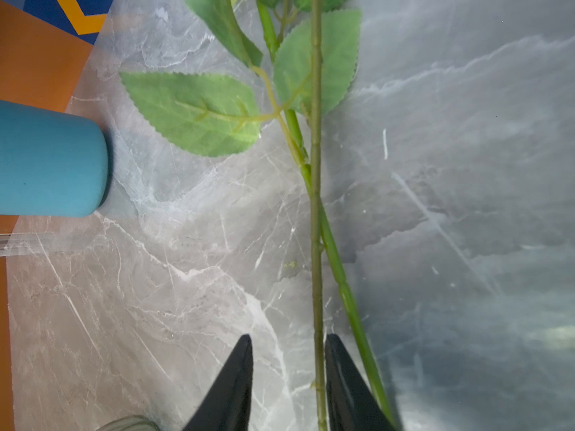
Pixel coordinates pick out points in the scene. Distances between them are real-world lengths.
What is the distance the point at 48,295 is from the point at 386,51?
0.528 meters

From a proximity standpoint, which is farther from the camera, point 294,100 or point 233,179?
point 233,179

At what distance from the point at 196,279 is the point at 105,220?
0.532 ft

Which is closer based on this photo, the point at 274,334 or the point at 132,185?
the point at 274,334

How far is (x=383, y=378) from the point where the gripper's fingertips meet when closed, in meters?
0.043

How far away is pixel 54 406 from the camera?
0.351 metres

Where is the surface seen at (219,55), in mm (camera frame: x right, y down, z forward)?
(-46, -100, 159)

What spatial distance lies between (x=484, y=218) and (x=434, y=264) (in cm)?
2.2

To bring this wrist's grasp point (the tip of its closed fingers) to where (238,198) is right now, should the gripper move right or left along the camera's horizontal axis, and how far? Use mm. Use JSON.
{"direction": "left", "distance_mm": 29}

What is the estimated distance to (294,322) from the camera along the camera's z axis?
0.125 m

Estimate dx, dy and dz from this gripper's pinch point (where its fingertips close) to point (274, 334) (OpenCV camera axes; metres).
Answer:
(-0.007, 0.012, 0.036)

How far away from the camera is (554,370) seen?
73 millimetres

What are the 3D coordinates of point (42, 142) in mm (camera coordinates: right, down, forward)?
(-208, -58, 204)

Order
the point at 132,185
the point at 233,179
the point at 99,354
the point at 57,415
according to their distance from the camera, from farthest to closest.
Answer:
the point at 57,415, the point at 99,354, the point at 132,185, the point at 233,179

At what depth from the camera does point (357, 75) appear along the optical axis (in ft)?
0.348

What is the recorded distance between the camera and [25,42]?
298mm

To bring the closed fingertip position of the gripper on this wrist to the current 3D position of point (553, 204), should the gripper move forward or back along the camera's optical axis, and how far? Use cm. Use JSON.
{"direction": "back", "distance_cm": 2.3}

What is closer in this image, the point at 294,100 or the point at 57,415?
the point at 294,100

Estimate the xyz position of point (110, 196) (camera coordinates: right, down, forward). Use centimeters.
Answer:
(-18.4, -1.9, 25.2)

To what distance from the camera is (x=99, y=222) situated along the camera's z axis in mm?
266

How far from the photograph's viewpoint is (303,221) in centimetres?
12.2

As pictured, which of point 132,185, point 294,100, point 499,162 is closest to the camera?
point 499,162

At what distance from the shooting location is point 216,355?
0.158 meters

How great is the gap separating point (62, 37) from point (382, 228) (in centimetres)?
44.7

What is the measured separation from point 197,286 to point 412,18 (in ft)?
0.591

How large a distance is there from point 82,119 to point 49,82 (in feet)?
0.653

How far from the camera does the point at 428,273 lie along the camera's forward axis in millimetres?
91
